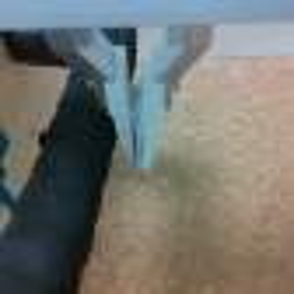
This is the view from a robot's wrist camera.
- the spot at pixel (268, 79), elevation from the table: 0.0 inches
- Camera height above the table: 10.5 inches
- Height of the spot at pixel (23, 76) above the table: 3.8 inches
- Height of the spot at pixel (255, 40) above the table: 0.6 inches
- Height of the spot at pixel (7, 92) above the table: 3.9 inches
